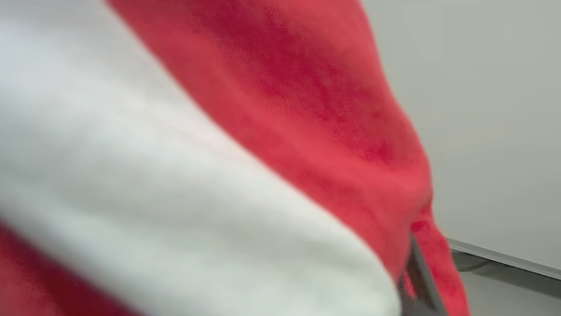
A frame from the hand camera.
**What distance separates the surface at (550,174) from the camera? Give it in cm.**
58.2

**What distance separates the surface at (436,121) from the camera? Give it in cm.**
62.7

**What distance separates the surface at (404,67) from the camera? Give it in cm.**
61.4

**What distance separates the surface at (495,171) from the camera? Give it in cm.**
61.9

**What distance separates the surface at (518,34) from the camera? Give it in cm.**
52.4

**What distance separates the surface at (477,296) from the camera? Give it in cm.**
70.0

